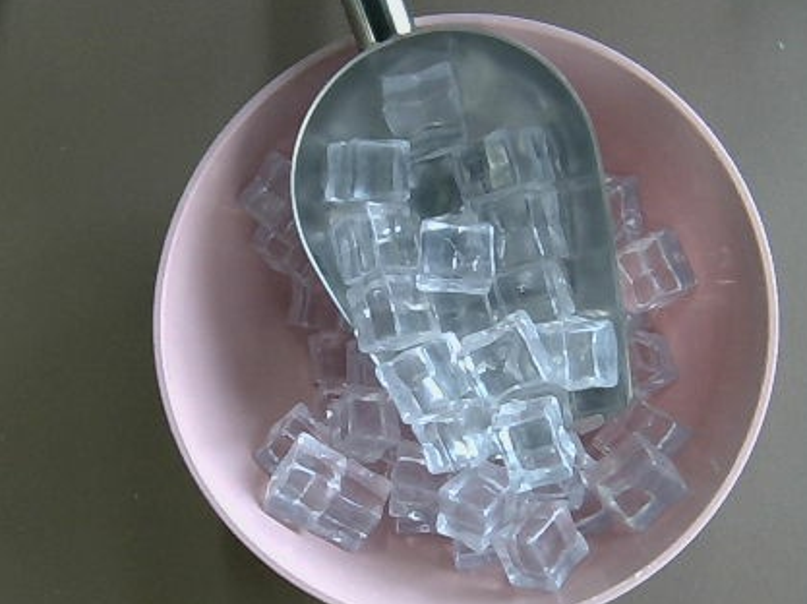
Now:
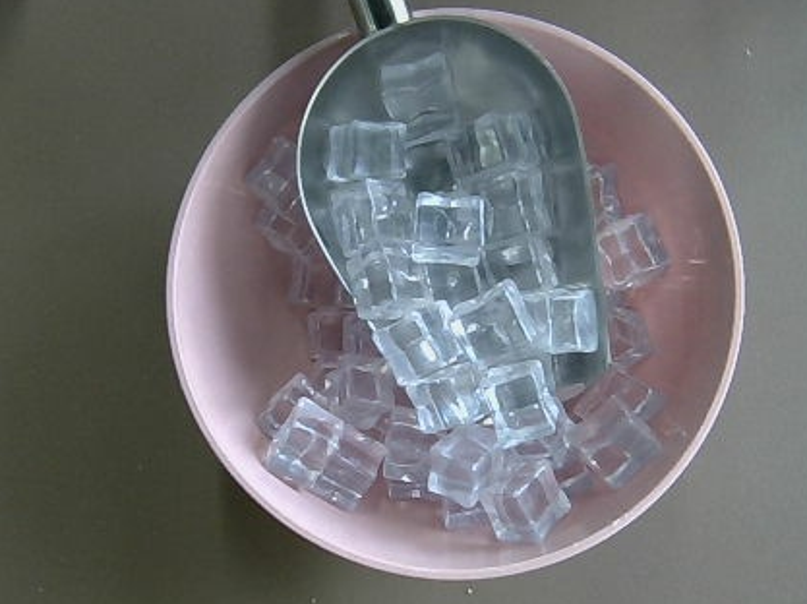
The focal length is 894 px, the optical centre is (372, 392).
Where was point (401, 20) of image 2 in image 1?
[402, 31]
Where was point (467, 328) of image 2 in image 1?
[476, 364]
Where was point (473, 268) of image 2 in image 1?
[483, 296]
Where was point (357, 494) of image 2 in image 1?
[361, 533]
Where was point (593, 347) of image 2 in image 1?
[612, 381]
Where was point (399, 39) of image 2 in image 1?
[401, 50]
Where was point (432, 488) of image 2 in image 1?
[440, 530]
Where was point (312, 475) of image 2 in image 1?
[313, 515]
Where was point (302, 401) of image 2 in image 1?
[302, 437]
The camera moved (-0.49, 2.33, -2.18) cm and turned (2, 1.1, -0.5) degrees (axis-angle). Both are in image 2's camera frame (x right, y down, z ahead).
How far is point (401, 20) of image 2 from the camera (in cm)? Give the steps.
In image 1: (402, 31)
Lens distortion: small
Corrected for the turn = (402, 31) rotated by (-2, -1.1, 0.5) degrees = (388, 67)
Disparity in y = 67 − 20 = 47 px
Pixels from centre = 67 − 392 = -325 px
Depth = (focal length × move down − pixels from centre × move ahead) / disparity = (894 × 2.33 − (-325) × (-2.18)) / 47 = (2083.02 − 708.5) / 47 = 1374.52 / 47 = 29.2 cm
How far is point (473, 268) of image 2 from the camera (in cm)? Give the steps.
In image 1: (483, 296)
Lens distortion: small
Corrected for the turn = (483, 296) rotated by (-2, -1.1, 0.5) degrees = (466, 329)
Disparity in y = 329 − 268 = 61 px
Pixels from centre = 329 − 392 = -63 px
Depth = (focal length × move down − pixels from centre × move ahead) / disparity = (894 × 2.33 − (-63) × (-2.18)) / 61 = (2083.02 − 137.34) / 61 = 1945.68 / 61 = 31.9 cm
